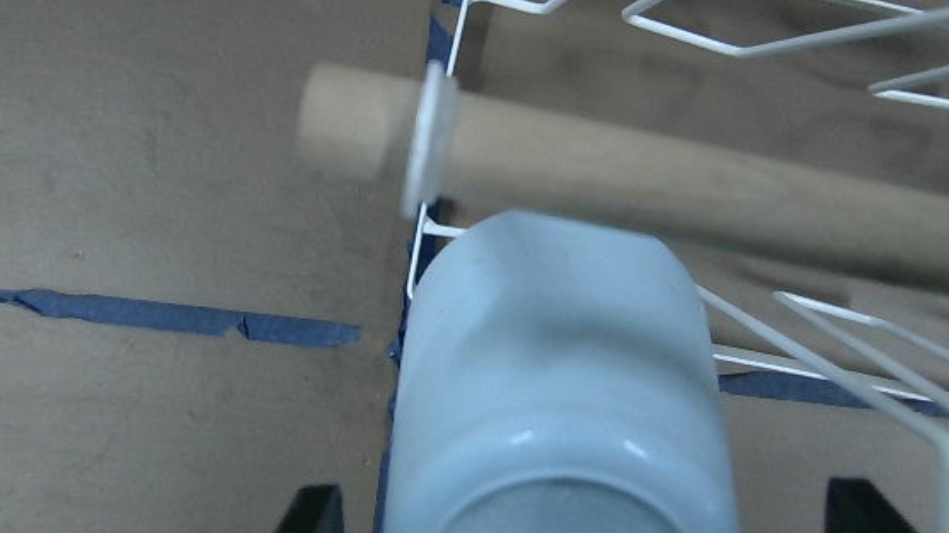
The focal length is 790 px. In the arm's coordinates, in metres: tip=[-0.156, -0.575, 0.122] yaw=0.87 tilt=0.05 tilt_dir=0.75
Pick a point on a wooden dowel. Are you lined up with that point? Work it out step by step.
Wooden dowel: at (655, 171)
Going straight down, the gripper lands at: (581, 505)
Gap right in the image ≈ 0.002 m
Gap up in the image ≈ 0.071 m
Image right, in the arm's axes = (cos(yaw), sin(yaw)) = (cos(0.87), sin(0.87)) = (0.645, 0.764)
Image up, in the arm's axes = (-sin(yaw), cos(yaw)) = (-0.764, 0.645)
Move = gap right × image right + gap up × image up = 0.002 × (0.645, 0.764) + 0.071 × (-0.764, 0.645) = (-0.053, 0.047) m
New position = tip + move = (-0.156, -0.575) + (-0.053, 0.047) = (-0.209, -0.528) m
Distance to move = √((-0.053)² + 0.047²) = 0.071 m
Lined up (within 0.02 m)? 0.071 ≥ 0.02, so no
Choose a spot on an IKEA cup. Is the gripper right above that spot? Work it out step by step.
IKEA cup: at (561, 489)
Going straight down, the gripper lands at: (581, 505)
Gap right in the image ≈ -0.009 m
Gap up in the image ≈ 0.023 m
Image right, in the arm's axes = (cos(yaw), sin(yaw)) = (cos(0.87), sin(0.87)) = (0.645, 0.764)
Image up, in the arm's axes = (-sin(yaw), cos(yaw)) = (-0.764, 0.645)
Move = gap right × image right + gap up × image up = -0.009 × (0.645, 0.764) + 0.023 × (-0.764, 0.645) = (-0.023, 0.008) m
New position = tip + move = (-0.156, -0.575) + (-0.023, 0.008) = (-0.179, -0.567) m
Distance to move = √((-0.023)² + 0.008²) = 0.024 m
Lined up (within 0.02 m)? 0.024 ≥ 0.02, so no
